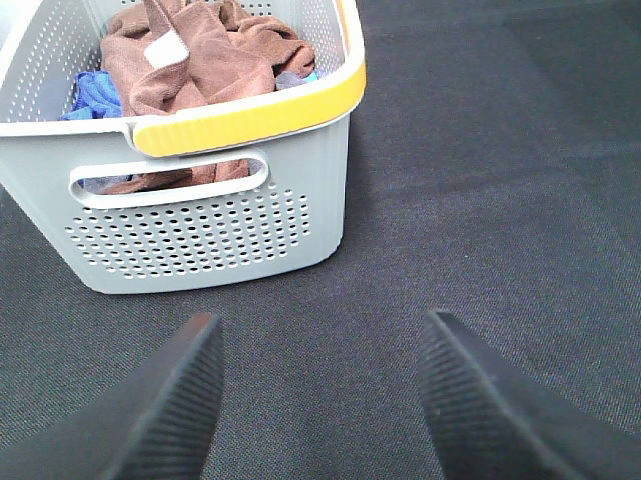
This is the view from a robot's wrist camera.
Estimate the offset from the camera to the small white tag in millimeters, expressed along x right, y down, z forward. (-135, -150, 446)
